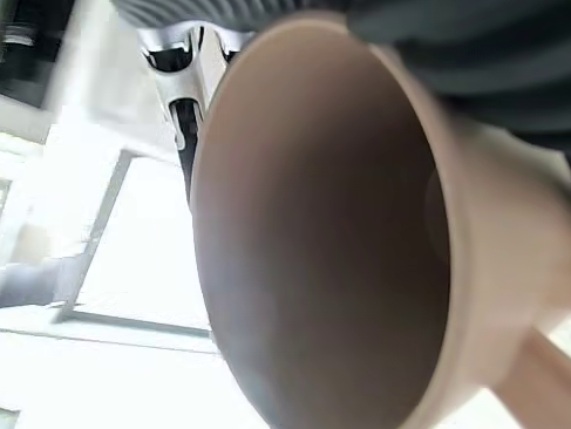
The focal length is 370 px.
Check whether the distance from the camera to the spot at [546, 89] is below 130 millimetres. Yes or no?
yes
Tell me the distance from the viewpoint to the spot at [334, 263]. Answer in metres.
0.157 metres
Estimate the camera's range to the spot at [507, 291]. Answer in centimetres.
7.1 centimetres
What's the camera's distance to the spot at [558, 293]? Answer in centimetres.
9.0 centimetres
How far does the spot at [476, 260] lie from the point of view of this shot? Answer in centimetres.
6.2 centimetres
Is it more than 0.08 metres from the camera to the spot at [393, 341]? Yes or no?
yes
